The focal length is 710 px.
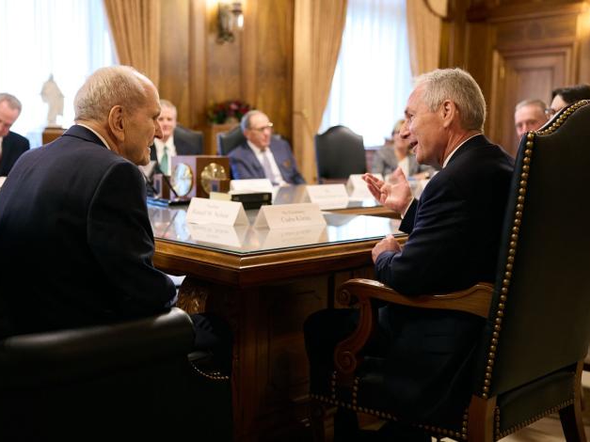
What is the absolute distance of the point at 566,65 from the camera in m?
8.06

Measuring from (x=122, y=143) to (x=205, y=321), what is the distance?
0.56 m

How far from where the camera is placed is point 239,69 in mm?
7156

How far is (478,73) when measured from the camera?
9.03 meters

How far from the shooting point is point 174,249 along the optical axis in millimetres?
2189

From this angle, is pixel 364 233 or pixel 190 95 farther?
pixel 190 95

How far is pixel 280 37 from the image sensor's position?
746 cm

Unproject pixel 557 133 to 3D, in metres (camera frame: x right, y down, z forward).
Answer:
(0.62, -0.21, 1.69)

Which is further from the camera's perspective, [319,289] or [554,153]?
[319,289]

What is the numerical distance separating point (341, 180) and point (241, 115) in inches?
69.1

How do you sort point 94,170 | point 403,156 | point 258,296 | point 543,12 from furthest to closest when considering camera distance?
point 543,12, point 403,156, point 258,296, point 94,170

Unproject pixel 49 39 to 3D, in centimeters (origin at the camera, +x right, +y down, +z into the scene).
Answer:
(-200, -148, 577)

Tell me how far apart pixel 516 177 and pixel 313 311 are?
3.65 ft

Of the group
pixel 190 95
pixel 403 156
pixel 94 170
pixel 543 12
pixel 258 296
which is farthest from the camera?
pixel 543 12

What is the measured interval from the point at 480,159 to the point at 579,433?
0.89 meters

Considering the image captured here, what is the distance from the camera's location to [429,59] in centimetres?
881

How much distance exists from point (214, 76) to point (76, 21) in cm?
148

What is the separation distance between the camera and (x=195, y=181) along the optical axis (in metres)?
3.54

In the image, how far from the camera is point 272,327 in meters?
2.40

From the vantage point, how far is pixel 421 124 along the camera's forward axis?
2044mm

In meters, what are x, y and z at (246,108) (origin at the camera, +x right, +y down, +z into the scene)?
(-0.48, -1.11, 7.00)

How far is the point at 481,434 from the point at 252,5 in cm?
613

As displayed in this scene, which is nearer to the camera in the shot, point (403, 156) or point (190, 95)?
point (403, 156)
